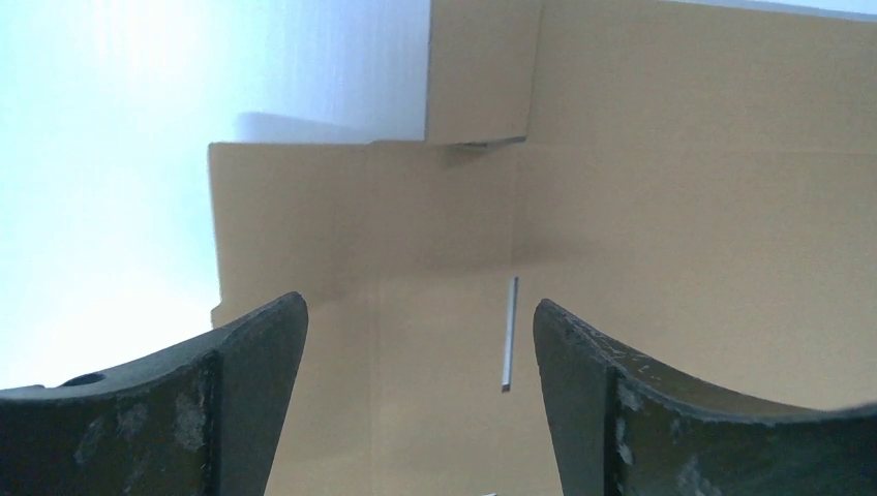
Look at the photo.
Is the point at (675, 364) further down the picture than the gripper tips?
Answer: Yes.
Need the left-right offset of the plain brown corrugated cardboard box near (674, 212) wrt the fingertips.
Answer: Right: 123 mm.
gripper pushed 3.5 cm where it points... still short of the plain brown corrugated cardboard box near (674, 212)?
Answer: Yes.
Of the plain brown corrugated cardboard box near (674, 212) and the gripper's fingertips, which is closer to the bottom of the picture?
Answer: The gripper's fingertips.
